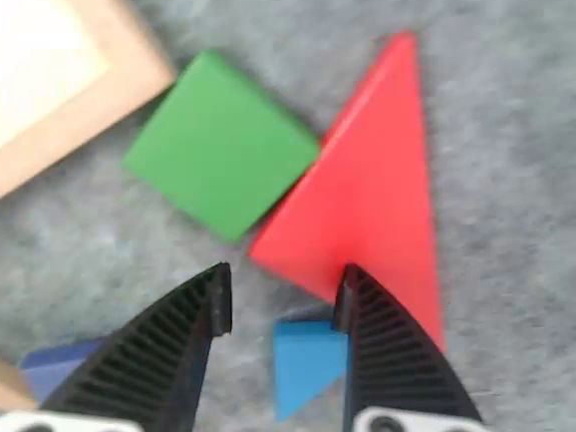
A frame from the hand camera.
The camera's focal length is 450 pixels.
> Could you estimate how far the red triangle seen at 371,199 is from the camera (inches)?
4.6
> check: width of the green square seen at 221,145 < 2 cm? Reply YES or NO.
NO
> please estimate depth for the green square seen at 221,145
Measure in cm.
10.6
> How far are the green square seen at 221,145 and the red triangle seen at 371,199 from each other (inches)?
1.6
